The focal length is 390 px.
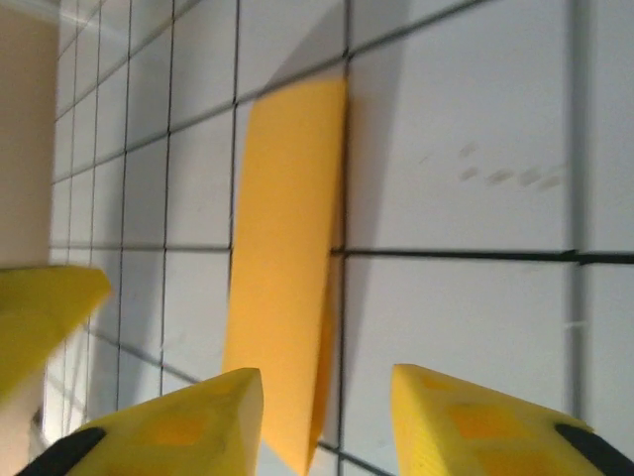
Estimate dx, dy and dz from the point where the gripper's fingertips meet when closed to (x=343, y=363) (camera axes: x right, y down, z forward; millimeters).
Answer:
(11, 26, 102)

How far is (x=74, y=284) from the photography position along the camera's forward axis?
0.20 meters

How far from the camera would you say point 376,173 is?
0.607ft

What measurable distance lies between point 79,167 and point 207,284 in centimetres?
35.7

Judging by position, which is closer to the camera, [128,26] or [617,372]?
[617,372]

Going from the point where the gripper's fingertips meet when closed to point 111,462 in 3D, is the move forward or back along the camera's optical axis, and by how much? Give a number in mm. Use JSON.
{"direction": "back", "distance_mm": 36}

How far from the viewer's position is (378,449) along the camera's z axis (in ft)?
0.59

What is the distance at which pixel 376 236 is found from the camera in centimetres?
18.4

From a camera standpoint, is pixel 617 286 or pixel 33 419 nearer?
pixel 617 286

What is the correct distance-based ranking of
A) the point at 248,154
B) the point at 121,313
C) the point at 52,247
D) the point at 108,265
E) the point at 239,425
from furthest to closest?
1. the point at 52,247
2. the point at 108,265
3. the point at 121,313
4. the point at 248,154
5. the point at 239,425

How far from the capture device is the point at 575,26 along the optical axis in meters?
0.13

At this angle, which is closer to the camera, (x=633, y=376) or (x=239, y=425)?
(x=239, y=425)

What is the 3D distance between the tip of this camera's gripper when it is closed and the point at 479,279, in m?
0.09

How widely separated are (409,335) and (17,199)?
0.70m

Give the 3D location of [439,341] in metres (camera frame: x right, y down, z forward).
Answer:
(0.050, 0.041, 0.161)

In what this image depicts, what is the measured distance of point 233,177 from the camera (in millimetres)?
267

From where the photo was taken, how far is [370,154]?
188mm

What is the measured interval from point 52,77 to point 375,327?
736 millimetres

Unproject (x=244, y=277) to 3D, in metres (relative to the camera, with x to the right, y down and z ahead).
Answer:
(-0.047, 0.023, 0.253)

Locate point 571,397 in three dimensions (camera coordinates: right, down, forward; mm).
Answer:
(84, 51, 128)

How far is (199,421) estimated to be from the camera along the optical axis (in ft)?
0.22

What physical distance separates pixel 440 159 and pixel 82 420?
1.734 ft

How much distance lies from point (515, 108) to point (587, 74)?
0.075 ft

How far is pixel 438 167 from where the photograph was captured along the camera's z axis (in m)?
0.16

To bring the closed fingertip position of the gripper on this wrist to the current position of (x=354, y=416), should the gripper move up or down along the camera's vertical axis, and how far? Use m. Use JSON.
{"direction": "down", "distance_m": 0.051}

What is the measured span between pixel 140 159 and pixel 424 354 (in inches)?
13.08

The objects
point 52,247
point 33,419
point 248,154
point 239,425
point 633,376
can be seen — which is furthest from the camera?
point 33,419
